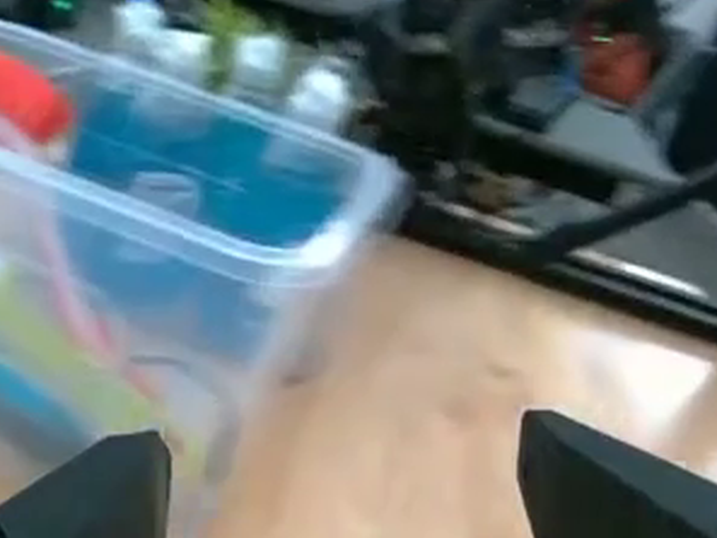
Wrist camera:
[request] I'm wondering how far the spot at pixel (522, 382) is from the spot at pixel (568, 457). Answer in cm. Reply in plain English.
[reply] Straight-line distance, the spot at pixel (568, 457) to the spot at pixel (522, 382): 49.0cm.
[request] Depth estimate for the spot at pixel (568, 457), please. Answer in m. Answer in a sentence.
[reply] Relative to the camera, the spot at pixel (568, 457) sits at a depth of 0.094m.
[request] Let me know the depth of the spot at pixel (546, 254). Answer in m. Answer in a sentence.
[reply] The camera is separated from the spot at pixel (546, 254) by 0.791m.
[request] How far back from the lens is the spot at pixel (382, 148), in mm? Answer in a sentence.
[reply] The spot at pixel (382, 148) lies at roughly 762mm from the camera.
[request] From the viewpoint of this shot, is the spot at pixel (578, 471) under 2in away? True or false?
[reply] false
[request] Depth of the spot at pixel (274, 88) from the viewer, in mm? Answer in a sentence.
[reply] The spot at pixel (274, 88) sits 494mm from the camera.
